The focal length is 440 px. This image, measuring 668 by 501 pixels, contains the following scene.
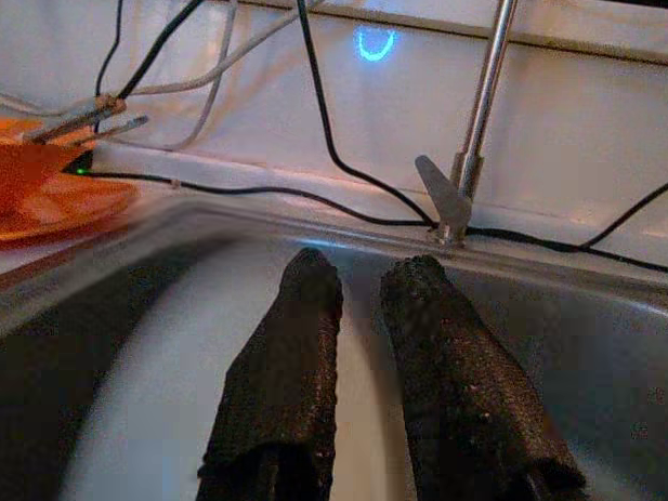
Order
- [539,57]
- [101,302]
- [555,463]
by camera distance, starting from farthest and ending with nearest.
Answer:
[539,57]
[101,302]
[555,463]

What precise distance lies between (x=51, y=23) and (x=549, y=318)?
58.5 cm

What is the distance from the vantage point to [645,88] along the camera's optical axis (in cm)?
41.8

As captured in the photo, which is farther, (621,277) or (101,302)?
(621,277)

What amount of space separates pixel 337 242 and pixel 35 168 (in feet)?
0.78

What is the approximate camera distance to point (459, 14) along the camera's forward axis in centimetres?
39.2

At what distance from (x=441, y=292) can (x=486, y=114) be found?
0.36m

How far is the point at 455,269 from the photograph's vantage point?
0.40 meters

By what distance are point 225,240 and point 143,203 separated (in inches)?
3.25

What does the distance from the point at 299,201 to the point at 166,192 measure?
5.59 inches

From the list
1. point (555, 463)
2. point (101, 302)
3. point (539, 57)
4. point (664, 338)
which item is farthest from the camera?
point (539, 57)

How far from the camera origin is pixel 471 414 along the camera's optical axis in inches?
2.35

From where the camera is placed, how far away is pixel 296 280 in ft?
0.30

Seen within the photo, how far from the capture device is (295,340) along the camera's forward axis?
6.9cm

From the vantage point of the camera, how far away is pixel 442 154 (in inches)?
17.73

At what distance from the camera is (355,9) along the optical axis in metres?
0.41

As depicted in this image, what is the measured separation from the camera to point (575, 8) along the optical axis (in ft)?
1.25

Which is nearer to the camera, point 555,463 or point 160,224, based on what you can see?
point 555,463

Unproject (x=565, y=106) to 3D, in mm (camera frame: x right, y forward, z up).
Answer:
(234, 432, 145)

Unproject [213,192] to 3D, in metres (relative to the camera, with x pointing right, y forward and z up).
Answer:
(-0.132, 0.479, 0.065)

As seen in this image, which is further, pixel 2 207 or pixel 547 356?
pixel 547 356

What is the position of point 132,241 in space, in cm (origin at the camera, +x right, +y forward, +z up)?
(-14.8, 31.9, 0.6)

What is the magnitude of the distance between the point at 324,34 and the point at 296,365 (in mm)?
434
